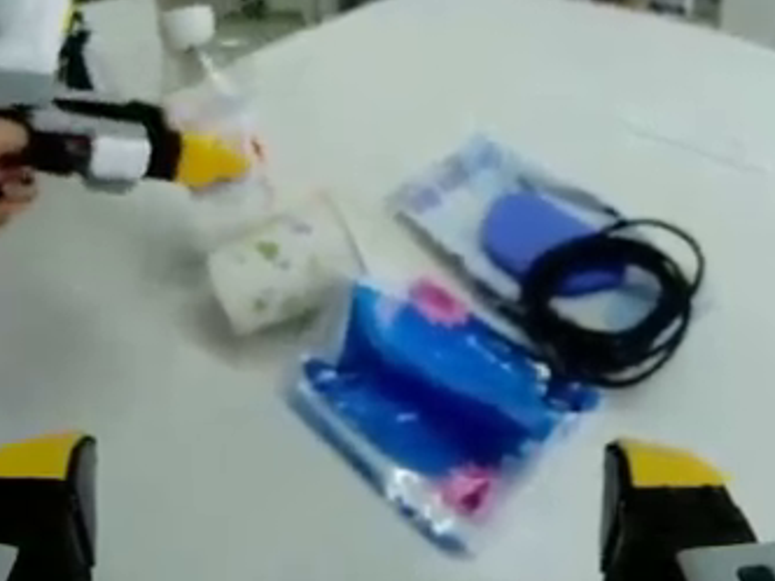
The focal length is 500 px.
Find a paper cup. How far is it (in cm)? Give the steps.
Position in the image: (276, 276)
Opposite edges: (218, 302), (349, 236)
Apparent span = √((349 − 218)² + (302 − 236)²) = 147 px
Actual span ≈ 7.9 cm
Depth = focal length × actual span ÷ apparent span = 500 × 7.9 ÷ 147 = 26.9 cm
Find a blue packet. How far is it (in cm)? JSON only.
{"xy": [433, 404], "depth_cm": 21.8}
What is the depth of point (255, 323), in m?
0.27
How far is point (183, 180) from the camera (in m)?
0.27
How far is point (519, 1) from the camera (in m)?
0.88
